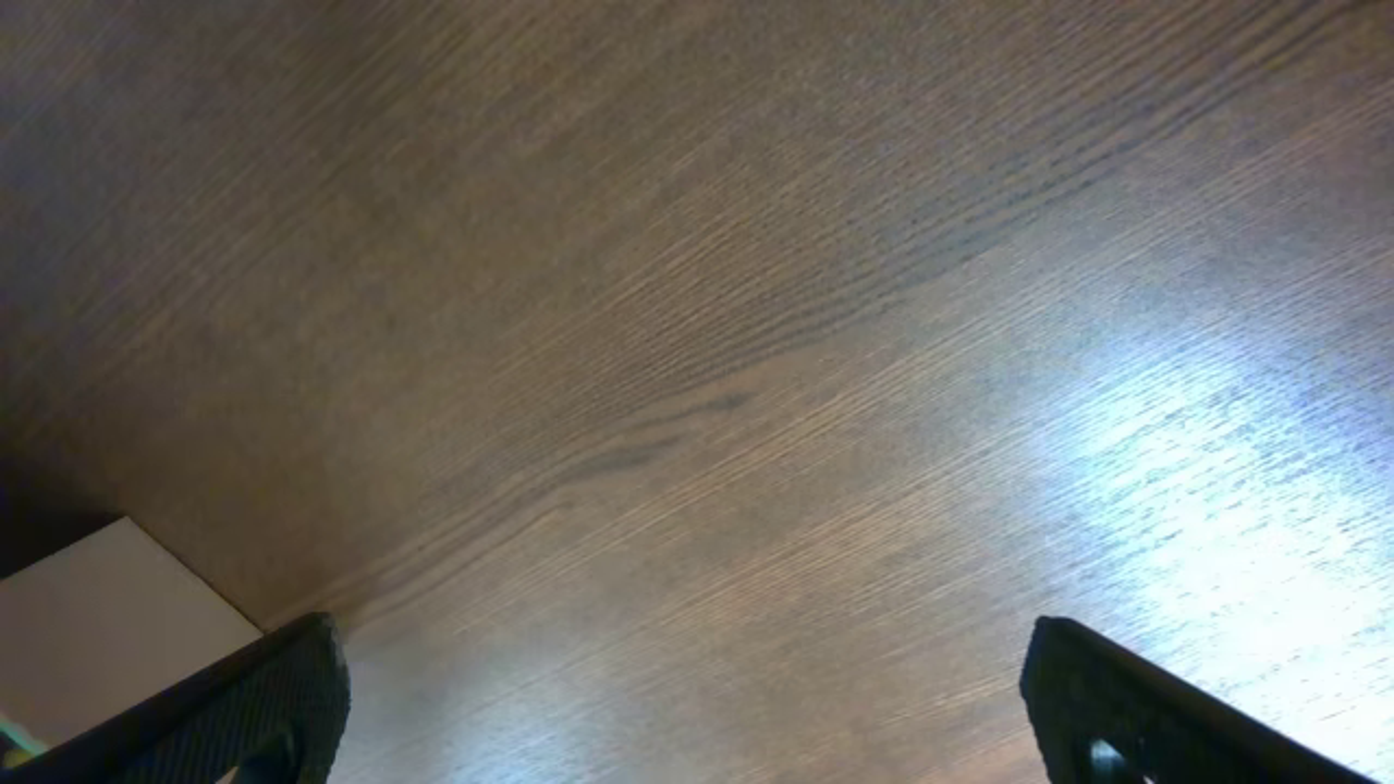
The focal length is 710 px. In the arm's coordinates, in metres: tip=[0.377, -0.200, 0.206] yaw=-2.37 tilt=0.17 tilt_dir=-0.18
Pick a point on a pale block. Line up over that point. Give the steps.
Pale block: pixel (99, 621)
Going straight down, the gripper lands at: (744, 329)
Error right in the picture ~ -0.287 m
Error up in the picture ~ -0.132 m
Picture right, in the arm's axes = (cos(yaw), sin(yaw)) = (cos(-2.37), sin(-2.37)) = (-0.717, -0.697)
Picture up, in the arm's axes = (-sin(yaw), cos(yaw)) = (0.697, -0.717)
Move = error right * picture right + error up * picture up = -0.287 * (-0.717, -0.697) + (-0.132) * (0.697, -0.717) = (0.114, 0.295) m
New position = tip + move = (0.377, -0.200) + (0.114, 0.295) = (0.491, 0.095) m
Length of the move = sqrt(0.114**2 + 0.295**2) = 0.316 m
Lined up to begin with (within 0.02 m)? 0.316 >= 0.02, so no
